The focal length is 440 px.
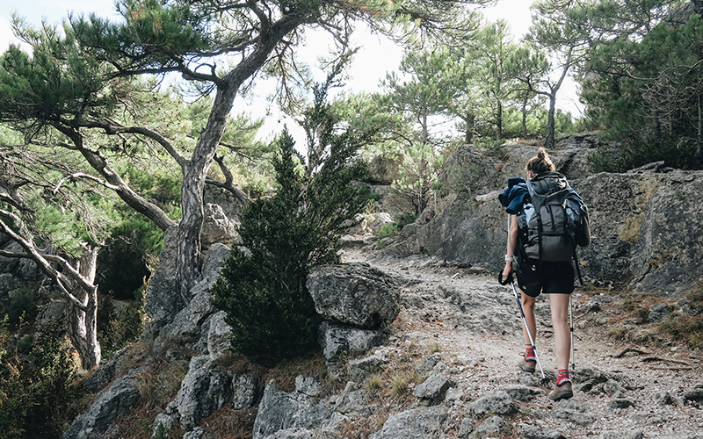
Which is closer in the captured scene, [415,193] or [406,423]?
[406,423]

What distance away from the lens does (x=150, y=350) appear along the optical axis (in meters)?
8.87

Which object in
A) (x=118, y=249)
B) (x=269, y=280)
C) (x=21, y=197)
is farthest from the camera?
(x=118, y=249)

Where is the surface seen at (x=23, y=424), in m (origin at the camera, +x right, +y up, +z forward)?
(-6.18, -3.86, 8.26)

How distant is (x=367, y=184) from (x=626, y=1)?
1348cm

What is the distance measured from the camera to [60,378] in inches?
358

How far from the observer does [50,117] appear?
8.34 metres

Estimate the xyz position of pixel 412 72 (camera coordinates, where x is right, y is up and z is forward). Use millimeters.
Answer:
(3046, 7341, 21875)

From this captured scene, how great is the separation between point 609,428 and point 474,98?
17.1m

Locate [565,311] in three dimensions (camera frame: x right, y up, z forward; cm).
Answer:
(171, -73, 350)

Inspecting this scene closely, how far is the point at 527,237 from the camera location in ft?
12.1

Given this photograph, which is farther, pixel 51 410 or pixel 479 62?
pixel 479 62

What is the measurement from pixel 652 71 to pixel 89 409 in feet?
44.2

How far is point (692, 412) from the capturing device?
3.20 m

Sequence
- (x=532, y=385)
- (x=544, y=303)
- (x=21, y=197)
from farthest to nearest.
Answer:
1. (x=21, y=197)
2. (x=544, y=303)
3. (x=532, y=385)

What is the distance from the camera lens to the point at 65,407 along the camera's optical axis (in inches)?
350

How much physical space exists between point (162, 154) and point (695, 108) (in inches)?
505

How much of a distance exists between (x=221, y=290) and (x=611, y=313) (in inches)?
215

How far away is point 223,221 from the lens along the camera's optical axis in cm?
1150

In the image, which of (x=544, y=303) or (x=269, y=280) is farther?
(x=544, y=303)

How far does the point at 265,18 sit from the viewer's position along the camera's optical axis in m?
9.90

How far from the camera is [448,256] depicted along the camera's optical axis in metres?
10.6

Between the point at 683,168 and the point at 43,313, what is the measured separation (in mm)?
19065
